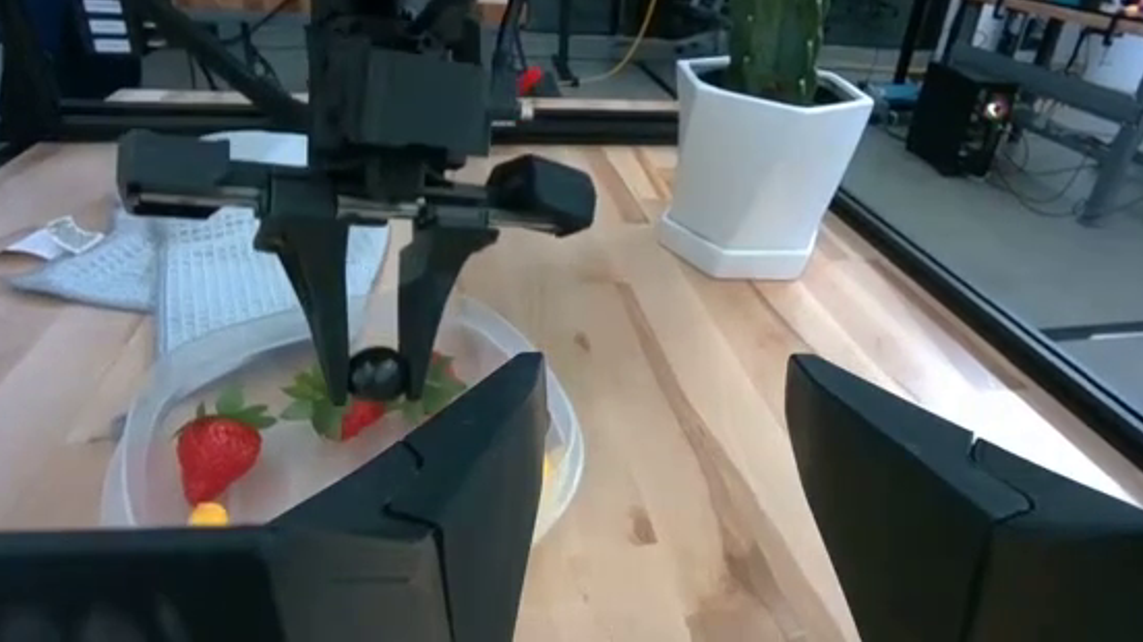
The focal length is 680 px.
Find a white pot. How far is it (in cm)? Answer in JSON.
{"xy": [763, 148], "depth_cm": 43.4}
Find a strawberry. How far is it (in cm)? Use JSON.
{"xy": [220, 442], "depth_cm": 27.7}
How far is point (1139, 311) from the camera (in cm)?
220.2
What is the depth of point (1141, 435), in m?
0.346
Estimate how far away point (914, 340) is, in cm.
43.5
